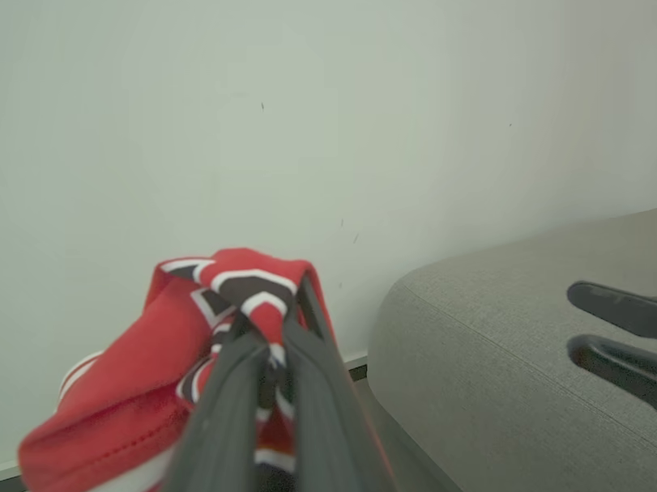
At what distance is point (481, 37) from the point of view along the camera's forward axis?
76.7 centimetres

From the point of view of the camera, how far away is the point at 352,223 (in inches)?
29.54

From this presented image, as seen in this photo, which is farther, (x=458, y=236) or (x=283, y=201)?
(x=458, y=236)

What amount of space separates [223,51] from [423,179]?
44.4cm

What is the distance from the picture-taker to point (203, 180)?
1.915 feet

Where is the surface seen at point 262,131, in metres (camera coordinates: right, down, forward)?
(-0.102, -0.179, 0.611)

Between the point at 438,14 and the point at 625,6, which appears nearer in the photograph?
the point at 438,14

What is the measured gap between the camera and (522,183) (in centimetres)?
95.4

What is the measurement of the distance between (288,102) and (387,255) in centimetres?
36.4

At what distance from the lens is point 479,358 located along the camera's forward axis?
518mm

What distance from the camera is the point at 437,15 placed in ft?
2.317

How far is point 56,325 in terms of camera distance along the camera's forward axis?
529 mm

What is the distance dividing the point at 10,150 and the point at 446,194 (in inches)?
29.92

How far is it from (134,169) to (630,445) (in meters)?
0.656

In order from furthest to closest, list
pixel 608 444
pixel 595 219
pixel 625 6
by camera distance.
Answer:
pixel 595 219 → pixel 625 6 → pixel 608 444

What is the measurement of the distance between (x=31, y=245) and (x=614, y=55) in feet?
4.080

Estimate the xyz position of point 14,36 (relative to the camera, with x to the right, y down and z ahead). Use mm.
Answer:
(-370, -253, 416)

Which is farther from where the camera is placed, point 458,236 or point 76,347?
point 458,236

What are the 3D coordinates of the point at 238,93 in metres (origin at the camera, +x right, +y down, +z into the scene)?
(-0.132, -0.226, 0.574)

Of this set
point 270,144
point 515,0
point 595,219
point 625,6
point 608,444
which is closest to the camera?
point 608,444

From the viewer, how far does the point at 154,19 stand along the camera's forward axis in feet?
1.608

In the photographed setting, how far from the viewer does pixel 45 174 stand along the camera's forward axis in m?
0.473

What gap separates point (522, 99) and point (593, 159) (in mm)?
336
